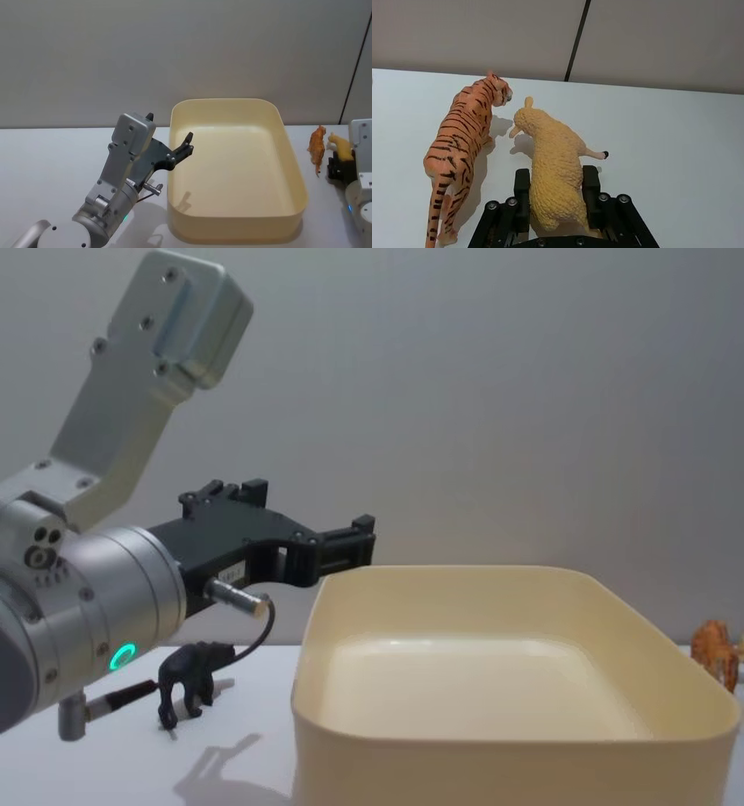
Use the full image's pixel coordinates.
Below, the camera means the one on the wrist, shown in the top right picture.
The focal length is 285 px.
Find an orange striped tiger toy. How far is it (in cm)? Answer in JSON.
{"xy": [459, 150], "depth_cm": 13.9}
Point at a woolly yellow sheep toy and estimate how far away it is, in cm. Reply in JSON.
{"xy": [550, 153], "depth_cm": 17.1}
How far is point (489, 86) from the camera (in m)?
0.179
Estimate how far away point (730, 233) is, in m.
0.211
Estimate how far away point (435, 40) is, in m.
0.255
